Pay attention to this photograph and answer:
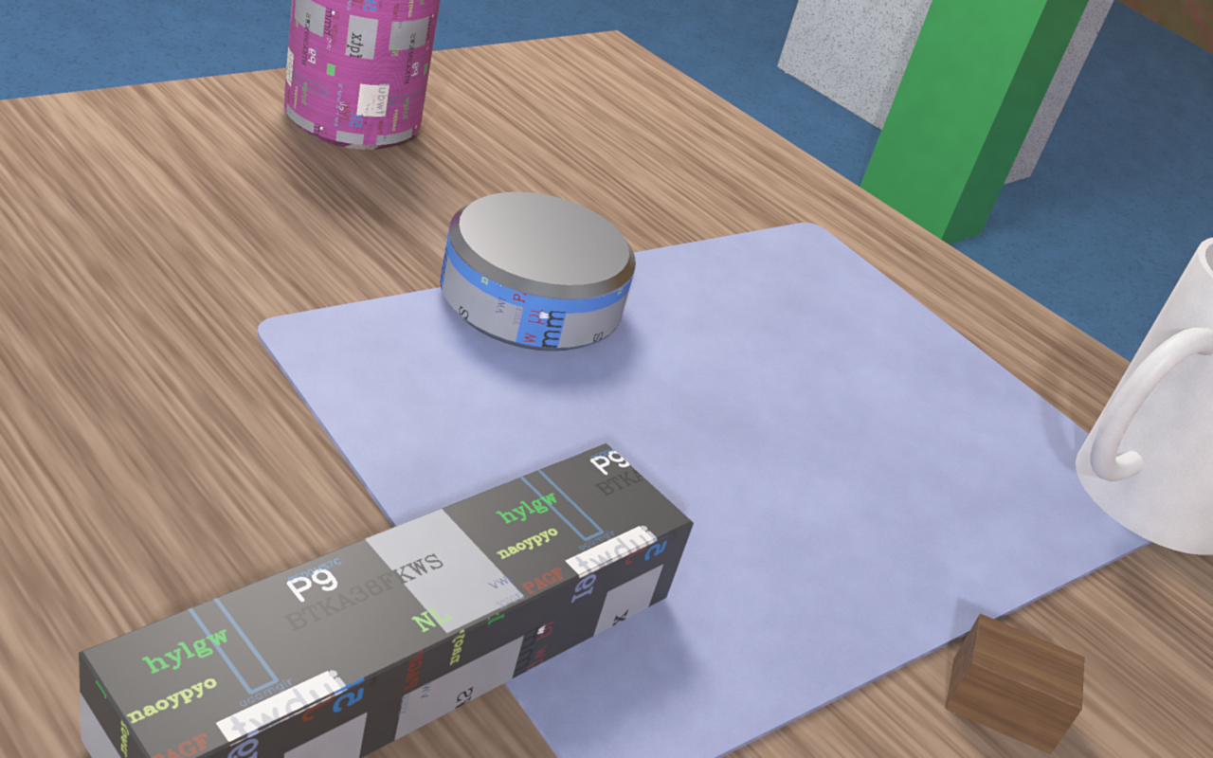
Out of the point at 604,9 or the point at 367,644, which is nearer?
the point at 367,644

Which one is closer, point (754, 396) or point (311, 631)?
point (311, 631)

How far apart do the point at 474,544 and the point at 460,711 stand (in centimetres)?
5.2

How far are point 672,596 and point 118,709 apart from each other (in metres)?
0.197

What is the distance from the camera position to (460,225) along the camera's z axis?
551 mm

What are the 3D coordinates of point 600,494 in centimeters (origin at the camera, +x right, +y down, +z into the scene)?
(-0.2, 3.9, 42.5)

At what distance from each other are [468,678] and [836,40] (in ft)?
7.555

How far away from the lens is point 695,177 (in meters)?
0.727

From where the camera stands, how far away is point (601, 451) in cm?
44.3

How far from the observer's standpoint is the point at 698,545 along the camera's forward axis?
1.555 feet

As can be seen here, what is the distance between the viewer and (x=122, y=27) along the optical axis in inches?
82.24

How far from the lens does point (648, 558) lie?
418mm

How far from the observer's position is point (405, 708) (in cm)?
36.7

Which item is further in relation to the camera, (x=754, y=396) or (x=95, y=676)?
(x=754, y=396)

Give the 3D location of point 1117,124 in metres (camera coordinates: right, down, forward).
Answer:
(1.146, -0.570, 2.825)

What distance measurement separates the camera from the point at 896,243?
0.719 m

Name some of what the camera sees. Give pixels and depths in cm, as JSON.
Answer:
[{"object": "can", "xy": [536, 271], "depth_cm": 53.6}, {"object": "mug", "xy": [1166, 427], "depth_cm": 52.0}]

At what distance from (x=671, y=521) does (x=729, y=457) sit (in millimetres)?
104
